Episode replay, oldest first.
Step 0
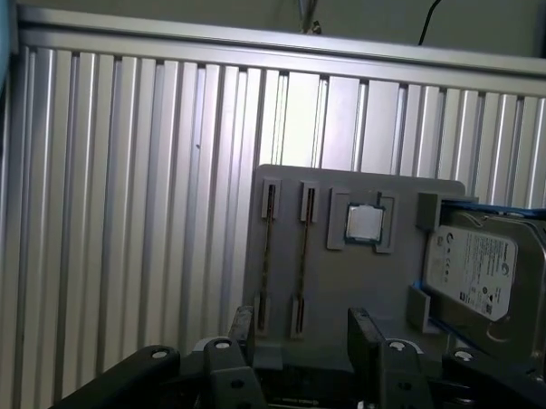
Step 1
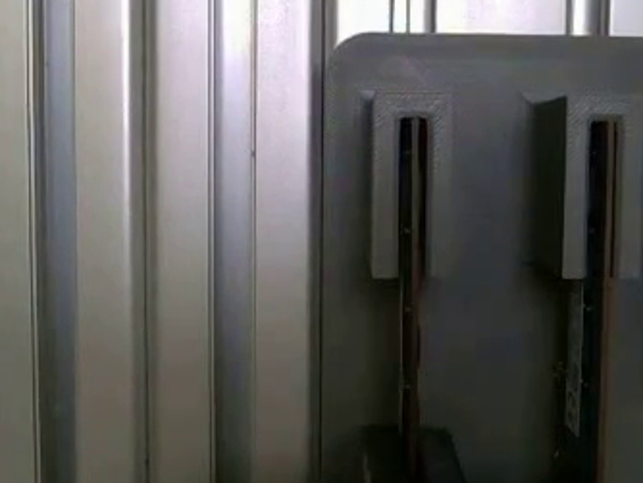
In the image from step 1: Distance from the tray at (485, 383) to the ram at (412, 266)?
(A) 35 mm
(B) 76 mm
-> A
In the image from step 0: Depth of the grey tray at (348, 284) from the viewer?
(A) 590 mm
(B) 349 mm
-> B
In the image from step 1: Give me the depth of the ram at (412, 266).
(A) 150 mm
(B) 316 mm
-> A
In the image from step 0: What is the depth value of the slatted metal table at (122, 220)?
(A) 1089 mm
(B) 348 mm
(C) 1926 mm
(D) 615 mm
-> B
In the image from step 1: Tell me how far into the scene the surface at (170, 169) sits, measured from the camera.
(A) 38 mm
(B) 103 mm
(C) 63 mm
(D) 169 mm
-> D
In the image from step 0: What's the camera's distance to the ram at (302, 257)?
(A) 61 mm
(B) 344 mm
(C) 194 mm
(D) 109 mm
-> B
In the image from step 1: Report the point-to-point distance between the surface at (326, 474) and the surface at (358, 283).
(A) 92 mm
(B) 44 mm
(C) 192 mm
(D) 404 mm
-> B
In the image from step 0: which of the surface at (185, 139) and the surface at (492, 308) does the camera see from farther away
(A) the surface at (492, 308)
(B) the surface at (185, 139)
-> B
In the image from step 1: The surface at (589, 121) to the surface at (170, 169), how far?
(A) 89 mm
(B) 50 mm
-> A
